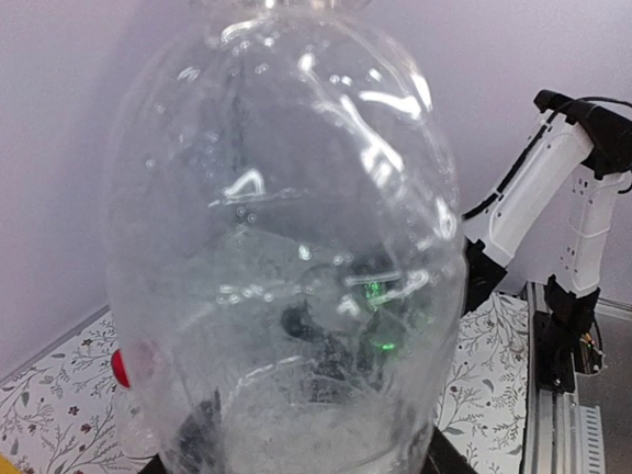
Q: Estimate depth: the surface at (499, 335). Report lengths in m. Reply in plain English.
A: Around 0.592 m.
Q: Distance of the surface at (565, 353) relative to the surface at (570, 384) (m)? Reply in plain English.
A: Roughly 0.062 m in a straight line.
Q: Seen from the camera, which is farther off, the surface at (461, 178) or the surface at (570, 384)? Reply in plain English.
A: The surface at (461, 178) is further away.
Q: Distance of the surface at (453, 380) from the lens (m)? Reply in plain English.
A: Somewhere near 0.507 m.
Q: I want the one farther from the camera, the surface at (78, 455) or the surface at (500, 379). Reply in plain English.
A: I think the surface at (500, 379).
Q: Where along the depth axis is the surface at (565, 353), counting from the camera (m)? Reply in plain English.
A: Roughly 0.515 m from the viewpoint.
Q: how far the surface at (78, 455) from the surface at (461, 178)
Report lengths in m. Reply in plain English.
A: Estimated: 0.798 m.
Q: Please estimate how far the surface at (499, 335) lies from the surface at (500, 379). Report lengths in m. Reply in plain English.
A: approx 0.108 m
